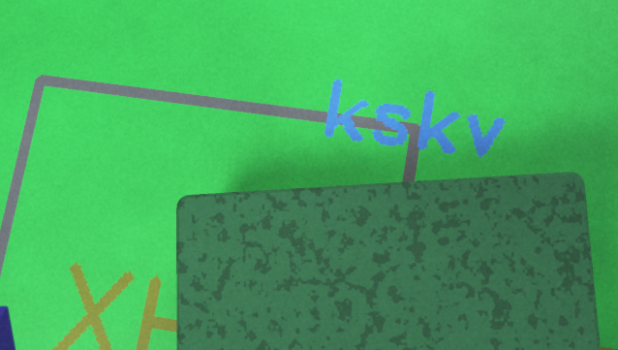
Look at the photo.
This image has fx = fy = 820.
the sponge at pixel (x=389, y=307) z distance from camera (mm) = 203
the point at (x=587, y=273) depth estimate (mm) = 198
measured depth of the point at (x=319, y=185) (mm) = 240
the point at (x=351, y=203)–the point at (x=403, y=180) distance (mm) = 31
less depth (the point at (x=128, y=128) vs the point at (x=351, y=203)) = point at (x=351, y=203)
